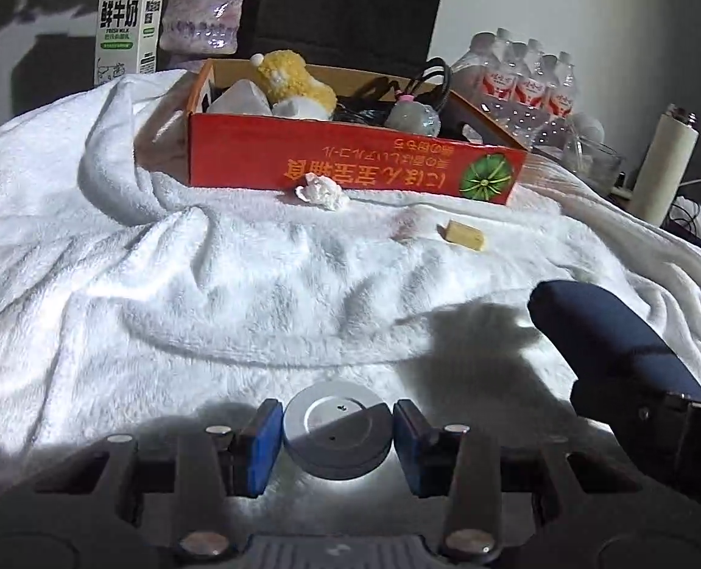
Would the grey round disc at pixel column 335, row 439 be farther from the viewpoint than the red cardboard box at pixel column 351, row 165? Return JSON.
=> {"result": false}
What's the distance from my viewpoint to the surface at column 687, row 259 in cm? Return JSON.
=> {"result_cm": 36.5}
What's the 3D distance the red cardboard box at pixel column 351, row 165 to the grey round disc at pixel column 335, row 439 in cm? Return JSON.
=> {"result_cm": 30.1}
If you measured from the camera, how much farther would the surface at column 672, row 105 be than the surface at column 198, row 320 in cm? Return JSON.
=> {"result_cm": 26.8}
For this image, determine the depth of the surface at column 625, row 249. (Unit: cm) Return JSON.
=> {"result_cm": 41.7}
